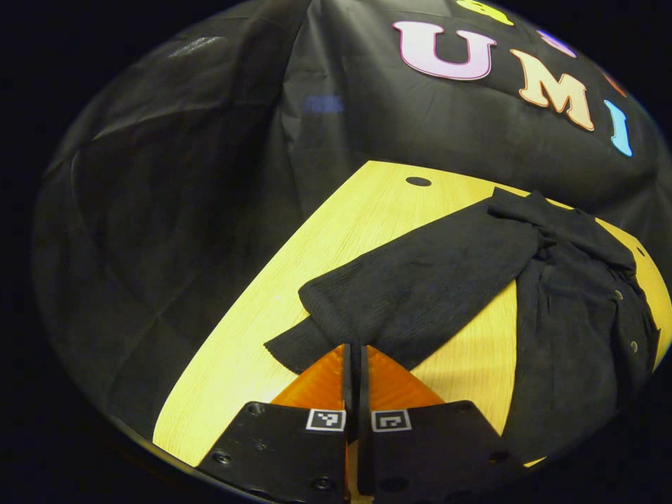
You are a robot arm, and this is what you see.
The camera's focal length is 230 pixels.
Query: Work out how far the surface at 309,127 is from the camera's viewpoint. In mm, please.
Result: Close to 596 mm.
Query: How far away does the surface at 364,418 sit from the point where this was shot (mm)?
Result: Looks like 60 mm.
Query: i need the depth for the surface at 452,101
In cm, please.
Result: 41.0 cm, roughly.
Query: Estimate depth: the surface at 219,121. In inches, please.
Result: Estimated at 13.9 in.
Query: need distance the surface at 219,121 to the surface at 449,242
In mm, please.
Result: They're about 510 mm apart.
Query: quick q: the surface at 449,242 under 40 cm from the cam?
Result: yes
